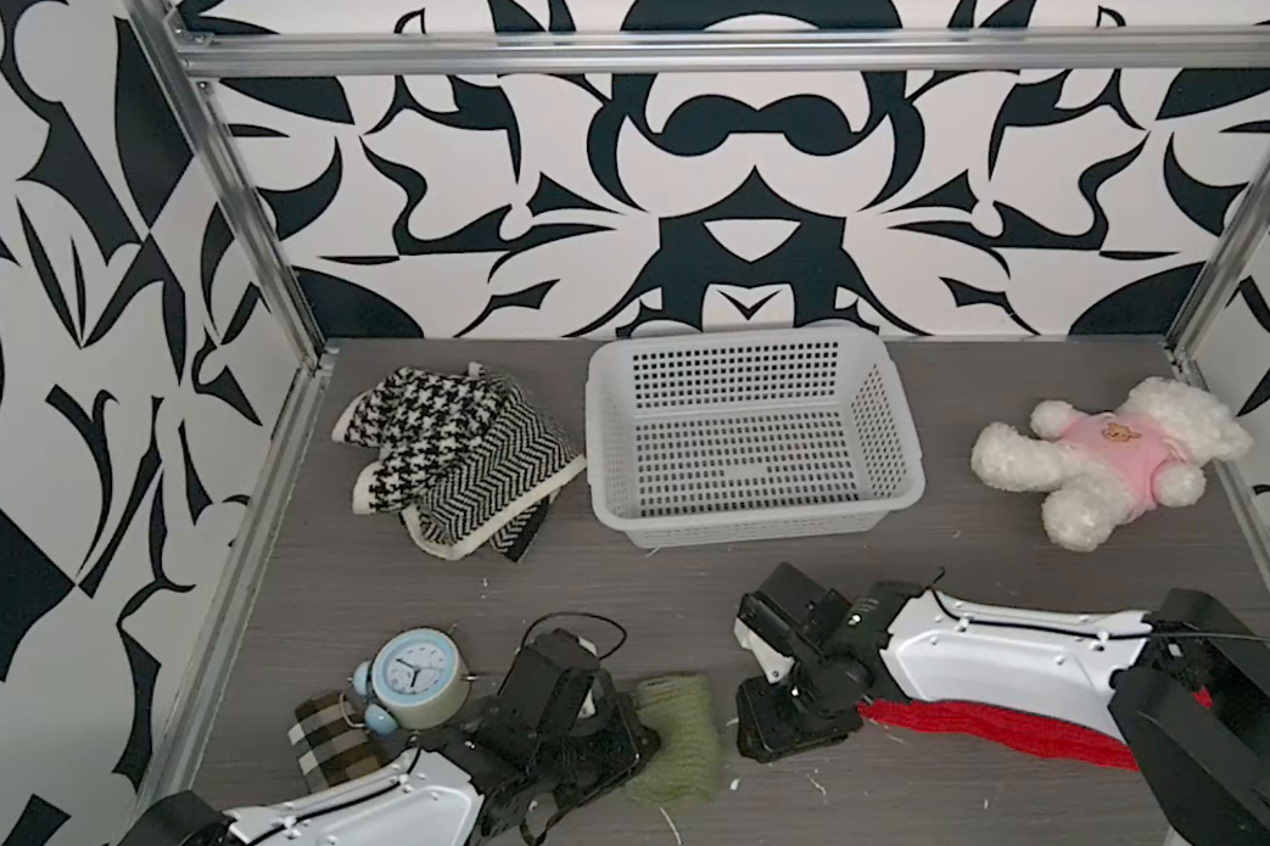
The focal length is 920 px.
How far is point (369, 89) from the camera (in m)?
0.985
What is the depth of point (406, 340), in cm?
124.6
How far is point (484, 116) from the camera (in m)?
1.006
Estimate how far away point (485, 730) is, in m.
0.705
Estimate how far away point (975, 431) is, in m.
1.021
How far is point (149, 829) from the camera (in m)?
0.456
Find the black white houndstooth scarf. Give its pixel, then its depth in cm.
(464, 457), 96.7 cm
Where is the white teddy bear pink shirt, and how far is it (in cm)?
(1096, 470), 100.6 cm
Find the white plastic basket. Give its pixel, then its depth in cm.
(698, 435), 112.0 cm
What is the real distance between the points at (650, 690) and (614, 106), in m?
0.618
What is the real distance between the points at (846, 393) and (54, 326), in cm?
80.4
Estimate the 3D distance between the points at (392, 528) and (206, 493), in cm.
21.9
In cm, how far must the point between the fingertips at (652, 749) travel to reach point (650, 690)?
6.4
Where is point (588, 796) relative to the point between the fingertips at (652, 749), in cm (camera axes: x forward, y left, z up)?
-8.7, 4.9, -1.2
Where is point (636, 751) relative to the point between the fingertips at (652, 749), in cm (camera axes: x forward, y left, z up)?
-10.5, 0.6, 3.4
